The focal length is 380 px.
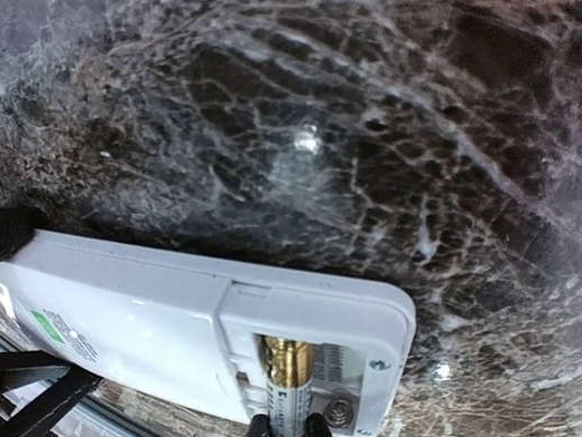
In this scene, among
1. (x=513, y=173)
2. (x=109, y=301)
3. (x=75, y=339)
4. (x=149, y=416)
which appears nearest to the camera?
(x=513, y=173)

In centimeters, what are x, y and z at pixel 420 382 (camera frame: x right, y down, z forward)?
(3.3, 4.2, 8.8)

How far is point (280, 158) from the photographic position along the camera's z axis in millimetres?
61

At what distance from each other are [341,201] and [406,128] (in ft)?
0.055

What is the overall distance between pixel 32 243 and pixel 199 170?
0.058m

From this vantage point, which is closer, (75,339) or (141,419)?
(75,339)

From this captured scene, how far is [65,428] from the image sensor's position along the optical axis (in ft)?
1.305

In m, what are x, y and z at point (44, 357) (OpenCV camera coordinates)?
(-0.096, 0.053, 0.120)

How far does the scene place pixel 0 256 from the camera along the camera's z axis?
0.261ft

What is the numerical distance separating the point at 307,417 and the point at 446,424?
4.7cm

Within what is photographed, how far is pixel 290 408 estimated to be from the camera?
0.260 feet

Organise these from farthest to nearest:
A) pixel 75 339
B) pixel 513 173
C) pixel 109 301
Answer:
1. pixel 75 339
2. pixel 109 301
3. pixel 513 173

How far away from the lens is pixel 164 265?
0.076m

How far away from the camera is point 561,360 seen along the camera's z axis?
0.069 meters

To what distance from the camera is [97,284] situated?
2.92 inches

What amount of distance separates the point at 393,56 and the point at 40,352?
0.154 metres

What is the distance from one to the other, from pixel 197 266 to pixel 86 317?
1.41 inches

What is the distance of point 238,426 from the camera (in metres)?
0.146

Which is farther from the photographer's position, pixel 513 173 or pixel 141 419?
pixel 141 419

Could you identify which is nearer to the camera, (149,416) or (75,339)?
(75,339)

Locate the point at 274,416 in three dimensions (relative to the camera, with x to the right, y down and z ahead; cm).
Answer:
(-0.4, 4.7, 8.2)

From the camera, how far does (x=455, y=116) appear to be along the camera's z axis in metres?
0.048
